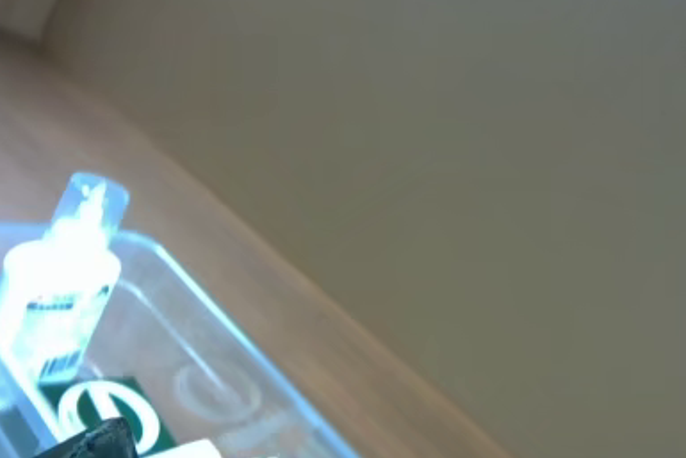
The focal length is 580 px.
distance, fingertips to the container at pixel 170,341 (inches) = 12.4
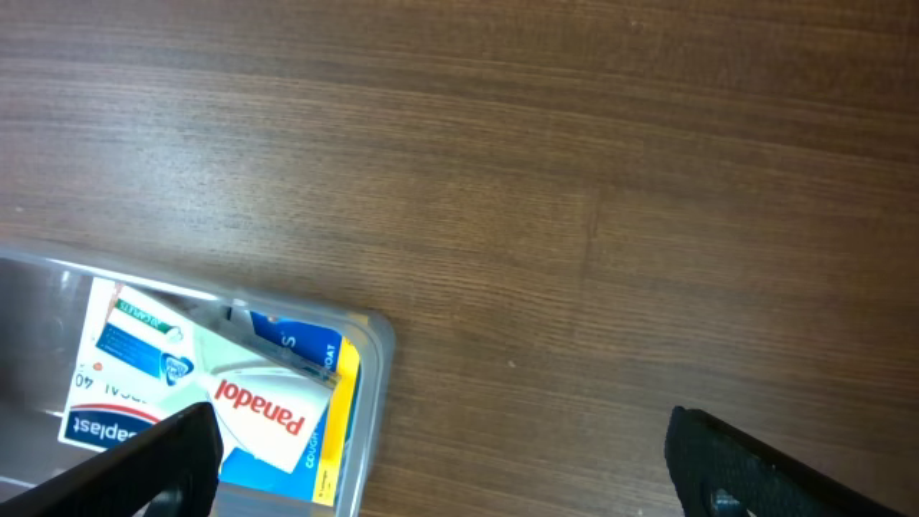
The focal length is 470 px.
distance, fingertips to the container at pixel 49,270 (inches) = 13.7
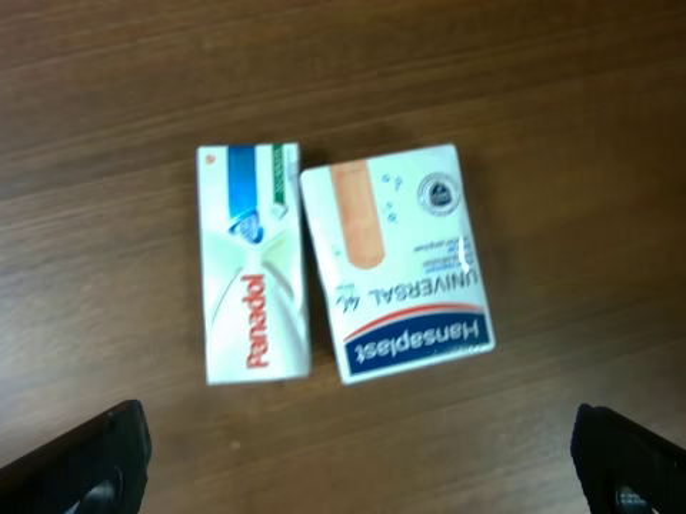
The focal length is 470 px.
distance, fingertips to the box at pixel 255,293 (inches) = 5.9
